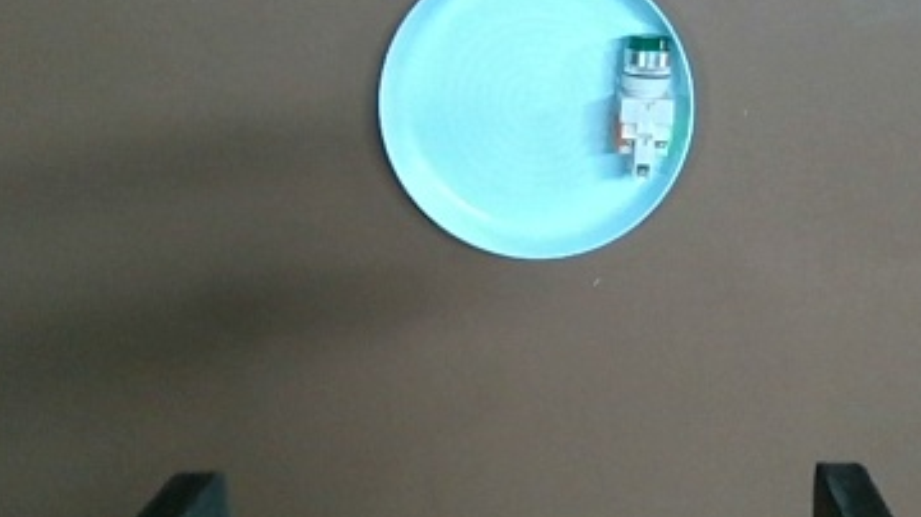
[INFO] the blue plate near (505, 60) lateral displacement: 4.0 cm left
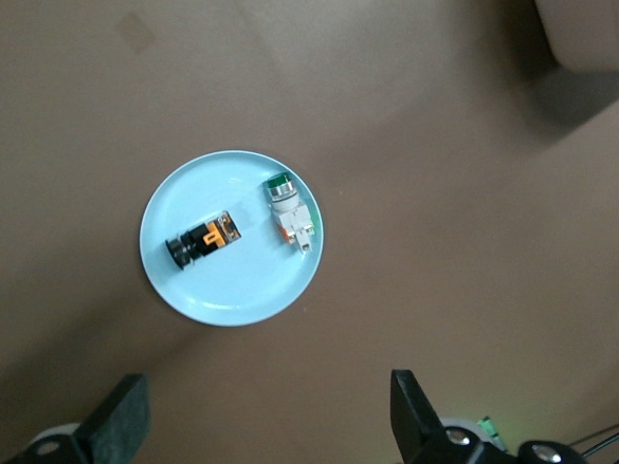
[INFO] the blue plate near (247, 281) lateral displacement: 4.6 cm left
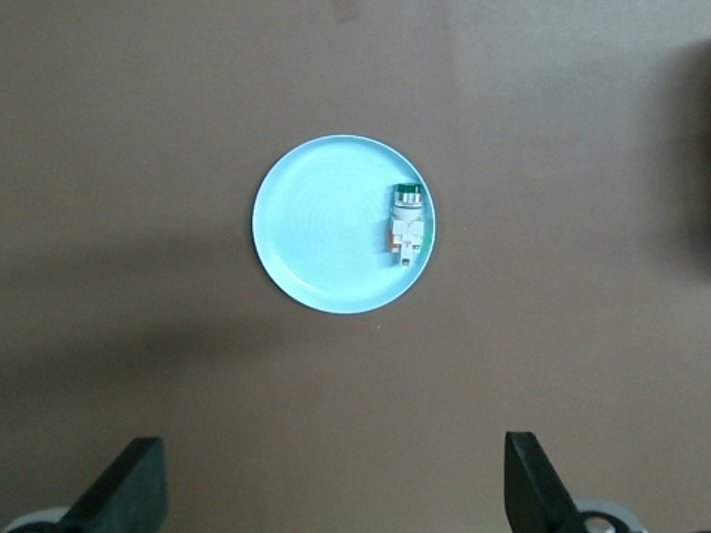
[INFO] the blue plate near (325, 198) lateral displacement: 4.0 cm left
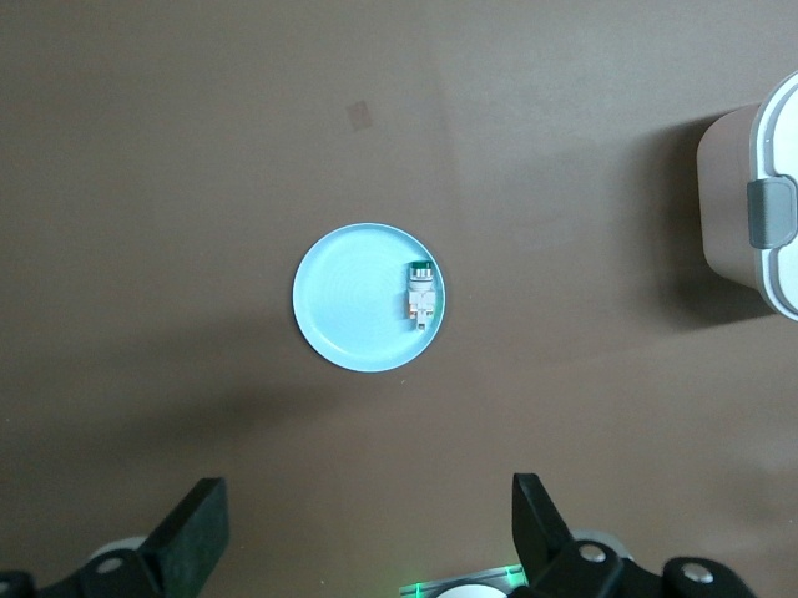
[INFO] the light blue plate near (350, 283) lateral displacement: 5.5 cm left
